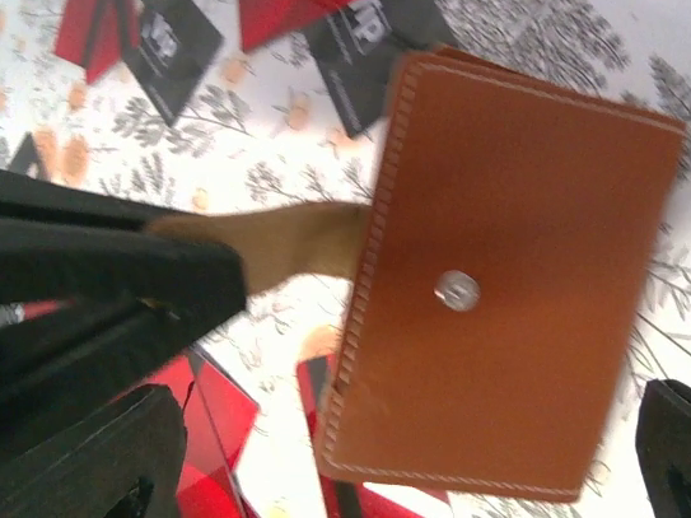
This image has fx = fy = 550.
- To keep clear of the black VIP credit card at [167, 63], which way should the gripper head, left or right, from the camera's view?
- right
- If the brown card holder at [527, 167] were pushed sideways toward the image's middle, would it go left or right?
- left
